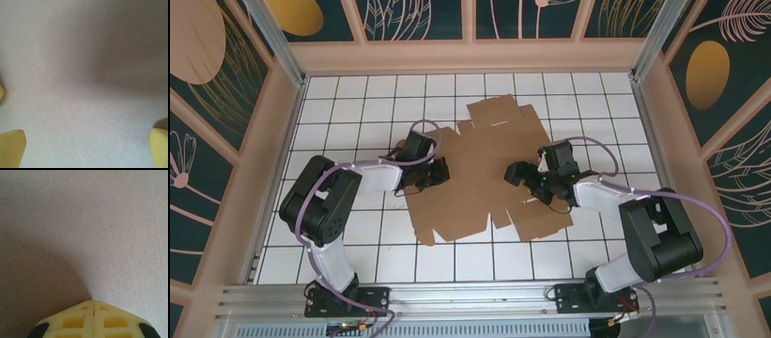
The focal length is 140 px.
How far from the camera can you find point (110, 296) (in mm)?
102

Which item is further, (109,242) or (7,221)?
(109,242)

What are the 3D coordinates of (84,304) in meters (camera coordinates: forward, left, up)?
(0.084, 0.000, -0.030)

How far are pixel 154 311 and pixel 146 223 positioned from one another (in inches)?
3.13

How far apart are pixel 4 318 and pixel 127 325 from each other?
0.060m

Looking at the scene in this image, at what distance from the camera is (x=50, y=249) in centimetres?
8.1

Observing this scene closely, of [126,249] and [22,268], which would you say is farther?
[126,249]

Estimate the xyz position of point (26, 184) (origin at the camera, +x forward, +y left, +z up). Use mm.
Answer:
(75, 29, 36)

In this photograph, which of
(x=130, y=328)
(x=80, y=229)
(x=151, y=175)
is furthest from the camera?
(x=151, y=175)

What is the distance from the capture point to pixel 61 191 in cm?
8.3

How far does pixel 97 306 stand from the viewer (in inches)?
3.17

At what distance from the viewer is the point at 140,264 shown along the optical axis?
0.377 ft

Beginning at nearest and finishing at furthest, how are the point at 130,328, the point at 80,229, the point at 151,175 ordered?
the point at 130,328
the point at 80,229
the point at 151,175

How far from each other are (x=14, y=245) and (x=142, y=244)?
3.65 inches

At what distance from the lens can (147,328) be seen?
5.9 centimetres

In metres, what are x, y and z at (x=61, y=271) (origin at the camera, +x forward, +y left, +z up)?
(0.085, 0.013, -0.010)

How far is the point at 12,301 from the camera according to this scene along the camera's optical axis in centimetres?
7.3

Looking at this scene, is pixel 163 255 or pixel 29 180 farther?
pixel 163 255

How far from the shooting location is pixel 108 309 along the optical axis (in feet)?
0.253

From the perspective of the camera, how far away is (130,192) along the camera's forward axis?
0.349ft

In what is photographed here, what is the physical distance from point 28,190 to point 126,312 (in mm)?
81

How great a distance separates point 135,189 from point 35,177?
7.3 centimetres
